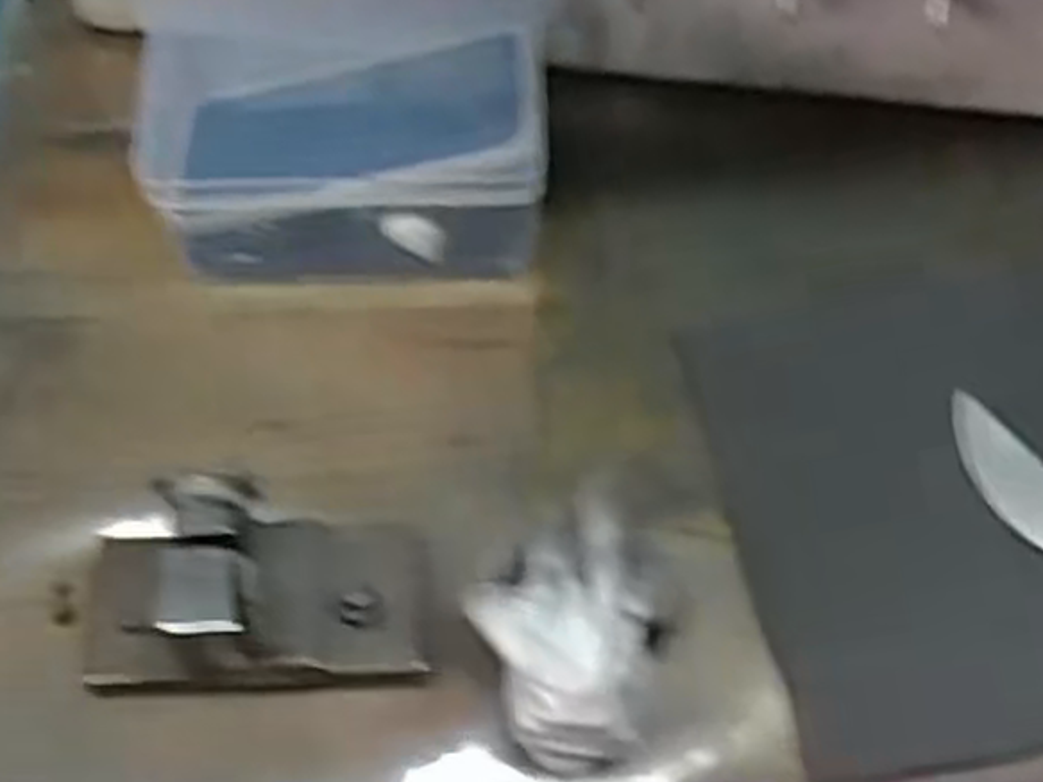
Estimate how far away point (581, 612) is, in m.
0.47
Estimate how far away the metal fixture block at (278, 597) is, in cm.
50.7
